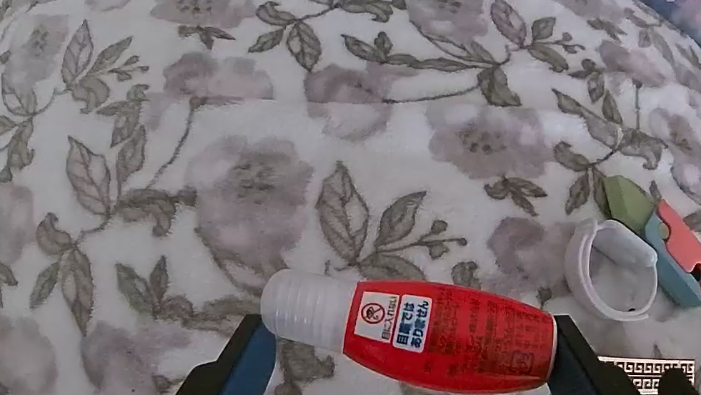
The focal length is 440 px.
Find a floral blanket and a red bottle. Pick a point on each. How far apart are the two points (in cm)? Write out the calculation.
Floral blanket: at (191, 72), depth ≈ 22.8 cm
Red bottle: at (442, 336), depth ≈ 9.8 cm
Gap in the image plane ≈ 17.2 cm
Depth gap = 22.8 − 9.8 = 13.0 cm
Straight-line distance = √(gap in the image plane² + depth gap²) = √(17.2² + 13.0²) = 21.6 cm
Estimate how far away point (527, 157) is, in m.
0.249
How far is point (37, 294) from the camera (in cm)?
16.5
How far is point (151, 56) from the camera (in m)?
0.227
